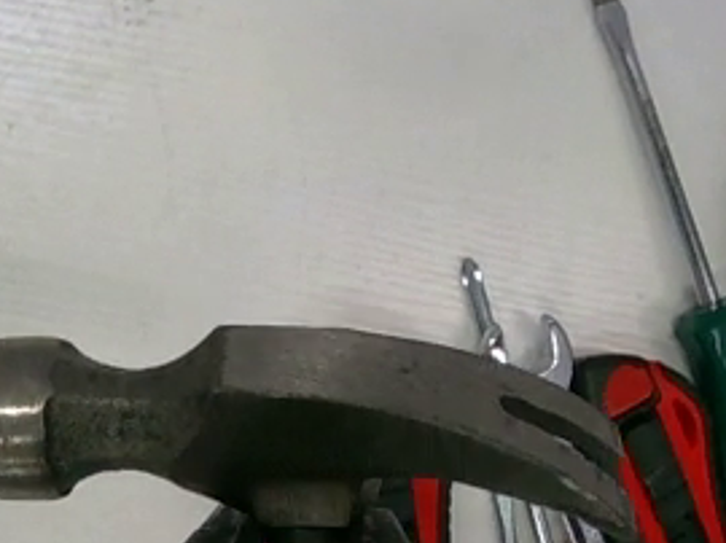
The real-world distance between pixel column 708, row 130 and pixel column 509, row 297 is approximately 8 cm.
Pixel column 509, row 297 lies at roughly 31 cm from the camera.
From where the picture was taken, pixel column 278, row 294 is about 29 cm away.
Looking through the camera, pixel column 135, row 270 is about 28 cm away.
In camera coordinates, pixel column 237, row 184 has a depth of 29 cm.
The range from the camera to pixel column 708, row 130 is 32 cm.
